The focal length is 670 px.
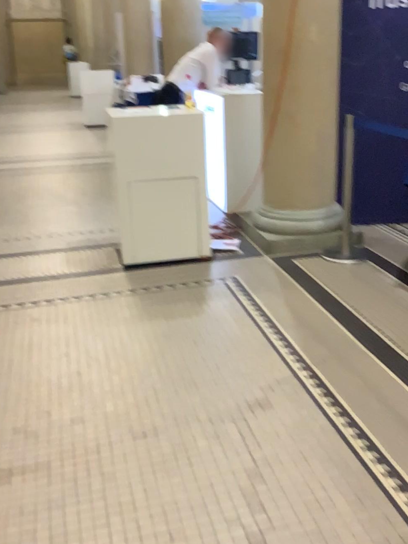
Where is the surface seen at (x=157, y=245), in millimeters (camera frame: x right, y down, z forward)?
(-309, -178, 4447)

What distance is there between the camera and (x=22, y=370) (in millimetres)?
3116

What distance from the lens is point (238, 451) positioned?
2.45 meters

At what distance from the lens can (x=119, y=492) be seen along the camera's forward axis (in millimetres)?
2273

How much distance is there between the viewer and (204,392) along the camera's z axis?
112 inches

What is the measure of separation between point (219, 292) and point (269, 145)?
1267 mm

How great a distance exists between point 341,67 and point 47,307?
8.86ft

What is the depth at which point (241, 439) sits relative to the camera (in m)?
2.52

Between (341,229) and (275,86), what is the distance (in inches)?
42.9

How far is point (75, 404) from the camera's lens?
2.81m

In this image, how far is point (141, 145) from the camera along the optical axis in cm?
425

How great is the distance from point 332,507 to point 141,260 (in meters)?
2.58

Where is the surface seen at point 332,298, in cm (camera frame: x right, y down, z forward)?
(73, 15, 382)

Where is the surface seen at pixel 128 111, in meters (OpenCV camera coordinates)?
(-0.49, -1.06, 4.38)

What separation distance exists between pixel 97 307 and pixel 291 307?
109 centimetres

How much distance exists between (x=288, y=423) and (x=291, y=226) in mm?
2232

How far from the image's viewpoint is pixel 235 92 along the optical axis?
4.74 m

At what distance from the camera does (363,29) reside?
4720 mm
